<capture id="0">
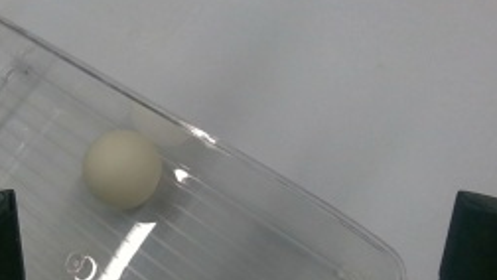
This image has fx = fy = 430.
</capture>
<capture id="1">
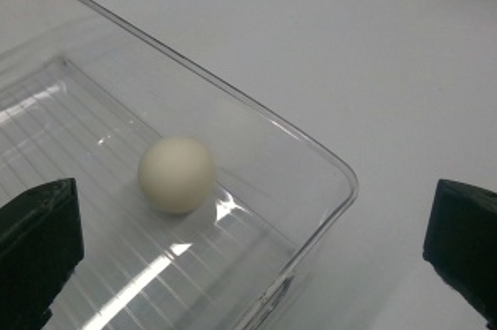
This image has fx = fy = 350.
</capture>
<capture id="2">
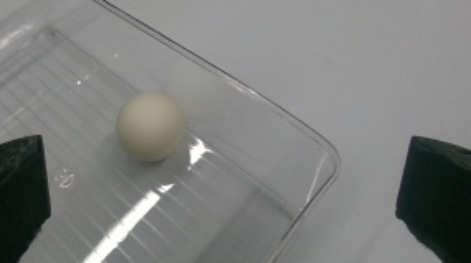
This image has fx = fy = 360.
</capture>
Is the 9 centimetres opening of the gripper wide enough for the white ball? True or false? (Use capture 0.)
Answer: True.
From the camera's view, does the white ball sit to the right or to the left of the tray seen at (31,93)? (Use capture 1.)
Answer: Right.
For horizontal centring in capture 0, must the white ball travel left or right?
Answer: Right.
